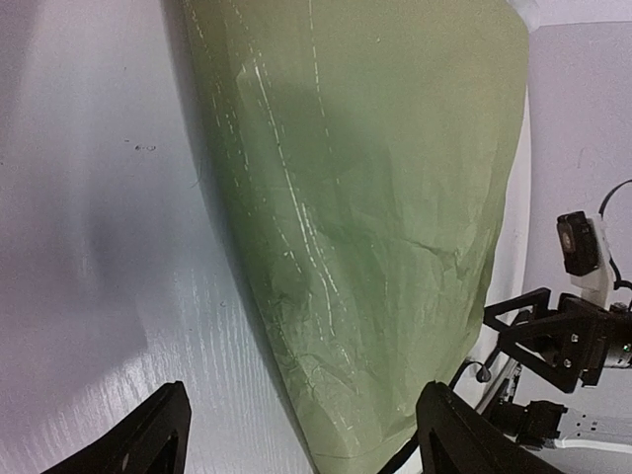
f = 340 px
### how much to nudge the hand left or right for the paper near 365,226
Use a full sentence.
I need to move sideways to line up with the paper near 365,226, and the move is 22 mm right.

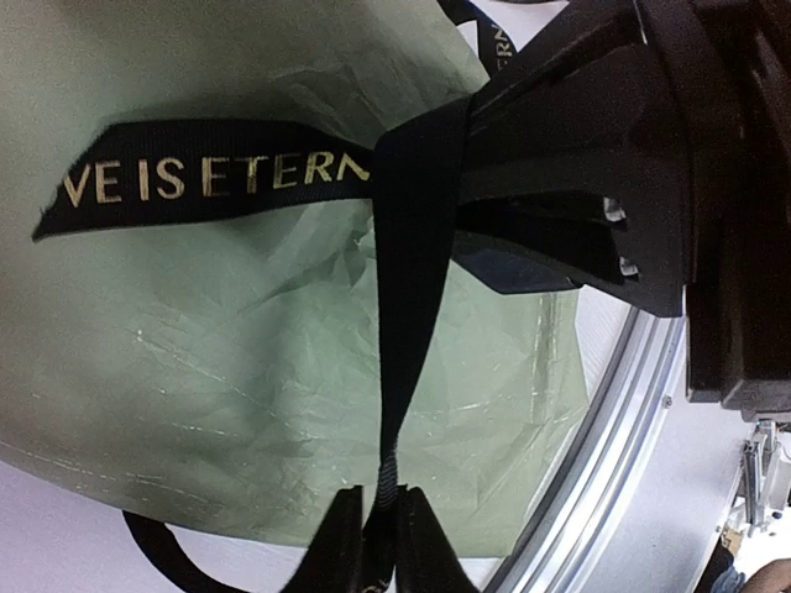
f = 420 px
### how much to nudge the hand left or right for the paper near 221,371
Use a full sentence.
I need to move sideways to line up with the paper near 221,371, and the move is 45 mm left.

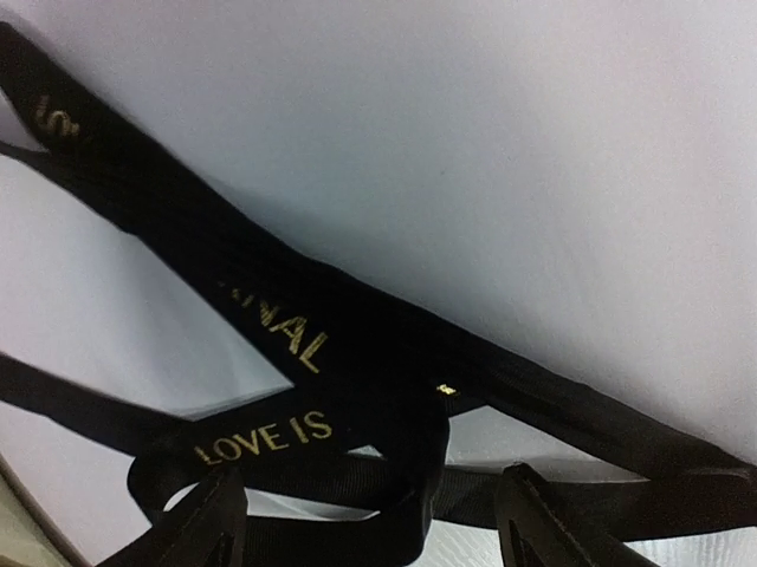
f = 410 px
### how much to nudge the hand left or right for the gold-lettered ribbon near 321,378
Use a full sentence.
I need to move sideways to line up with the gold-lettered ribbon near 321,378, and the move is 15 mm left.

